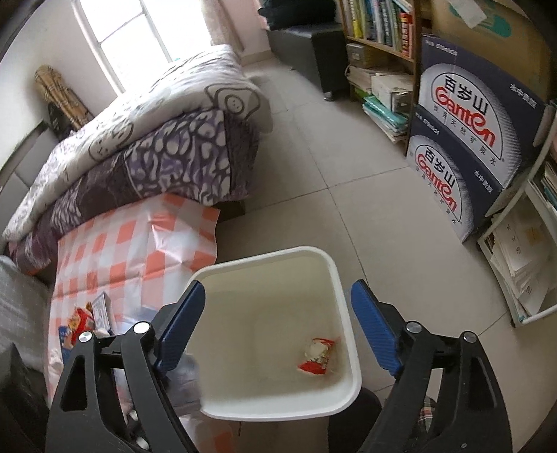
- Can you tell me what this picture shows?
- It shows a bedroom seen from above, with black gripper parts in front of a white tub that holds a small red packet, next to a bed.
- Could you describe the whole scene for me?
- A bed with pink-and-white checked fabric and a bunched-up patterned cover runs along the left side, below a bright window. A white tub with a small red packet inside sits in the foreground, with black gripper parts around it. Grey floor tiles stretch away to the right, where there are shelves of books and papers and stacked dark boxes with red and white printing.
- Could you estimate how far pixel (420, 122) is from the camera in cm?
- 48.5 centimetres.
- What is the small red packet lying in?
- The small red packet is lying in a white, rounded rectangular tub.
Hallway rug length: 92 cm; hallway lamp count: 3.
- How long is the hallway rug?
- The hallway rug is 92 cm long.
